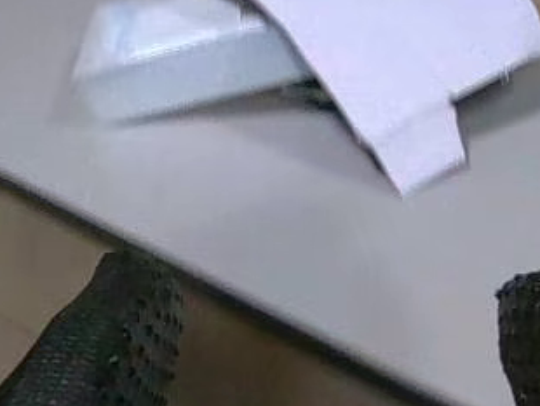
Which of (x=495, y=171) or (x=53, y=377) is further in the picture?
(x=495, y=171)

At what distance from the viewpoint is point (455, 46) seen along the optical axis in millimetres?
333

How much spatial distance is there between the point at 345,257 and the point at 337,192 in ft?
0.144

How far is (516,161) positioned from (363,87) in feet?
0.258

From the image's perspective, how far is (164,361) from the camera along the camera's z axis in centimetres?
9.1

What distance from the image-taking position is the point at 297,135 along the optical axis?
1.150 feet

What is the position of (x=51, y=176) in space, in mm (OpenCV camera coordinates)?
(-104, -12, 337)

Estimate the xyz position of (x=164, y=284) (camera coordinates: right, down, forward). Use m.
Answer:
(-0.014, 0.011, 0.093)

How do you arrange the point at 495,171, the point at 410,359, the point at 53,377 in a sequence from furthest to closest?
the point at 495,171 → the point at 410,359 → the point at 53,377

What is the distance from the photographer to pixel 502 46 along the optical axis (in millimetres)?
336

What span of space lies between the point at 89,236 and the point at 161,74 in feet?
0.315

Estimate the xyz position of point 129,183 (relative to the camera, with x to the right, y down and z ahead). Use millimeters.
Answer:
(-65, -9, 328)

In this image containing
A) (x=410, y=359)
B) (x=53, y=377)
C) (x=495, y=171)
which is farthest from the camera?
(x=495, y=171)

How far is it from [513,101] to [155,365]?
31.8 centimetres

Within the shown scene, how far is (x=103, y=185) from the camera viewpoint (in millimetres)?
327

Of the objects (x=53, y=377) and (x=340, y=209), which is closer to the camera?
(x=53, y=377)

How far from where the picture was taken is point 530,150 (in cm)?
32.7

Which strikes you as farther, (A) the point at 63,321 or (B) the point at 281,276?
(B) the point at 281,276

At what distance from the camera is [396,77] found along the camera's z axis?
32.0cm

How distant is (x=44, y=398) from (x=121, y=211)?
9.80 inches

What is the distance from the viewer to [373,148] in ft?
0.999

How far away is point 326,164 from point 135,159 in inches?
3.67

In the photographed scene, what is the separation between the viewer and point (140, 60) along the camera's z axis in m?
0.358
